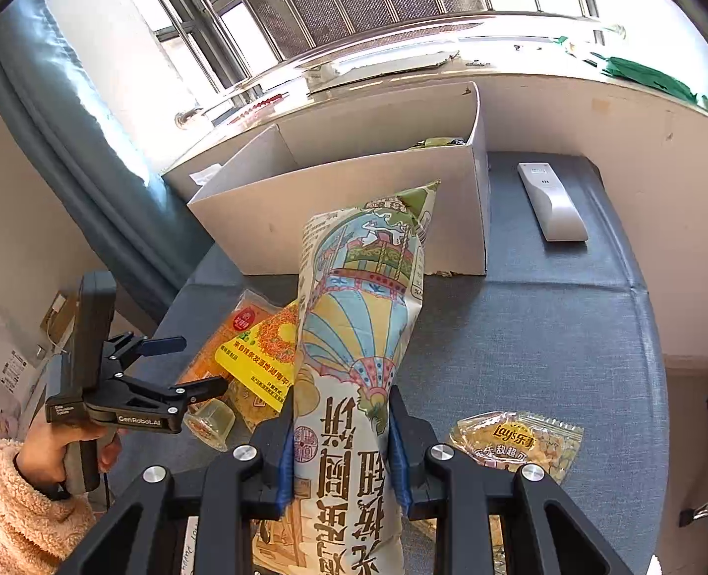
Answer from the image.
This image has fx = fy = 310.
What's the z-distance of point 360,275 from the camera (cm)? 10.5 centimeters or so.
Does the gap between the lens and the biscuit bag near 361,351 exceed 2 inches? Yep.
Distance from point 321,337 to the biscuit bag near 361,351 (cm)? ~1.4 centimeters
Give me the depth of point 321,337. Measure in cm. Estimated at 9.6 centimeters.
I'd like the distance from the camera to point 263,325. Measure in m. Point 263,325 sits about 0.227 meters away.
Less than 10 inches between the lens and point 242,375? Yep.
